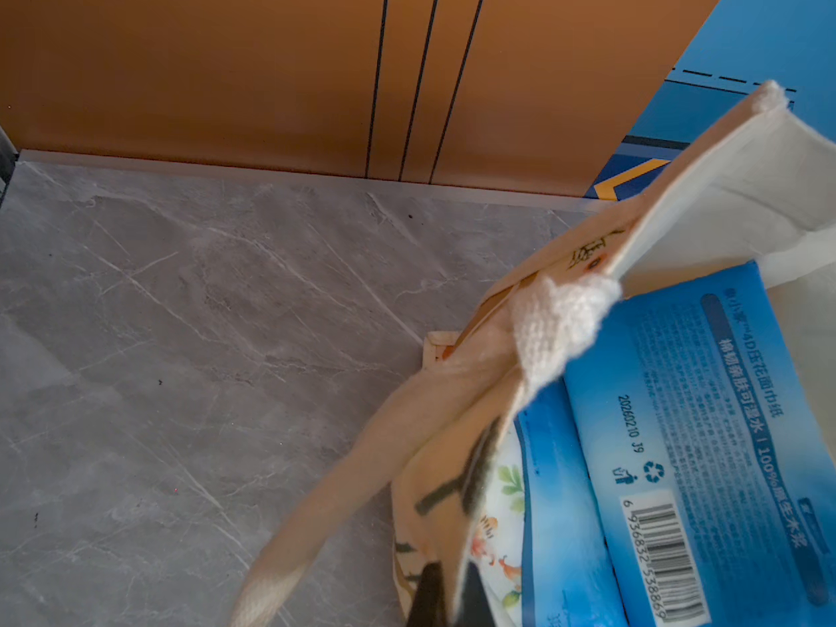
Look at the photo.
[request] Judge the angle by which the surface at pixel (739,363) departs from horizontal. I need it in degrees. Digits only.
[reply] 34
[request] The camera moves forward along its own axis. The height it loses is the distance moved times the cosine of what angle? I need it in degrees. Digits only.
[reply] 30
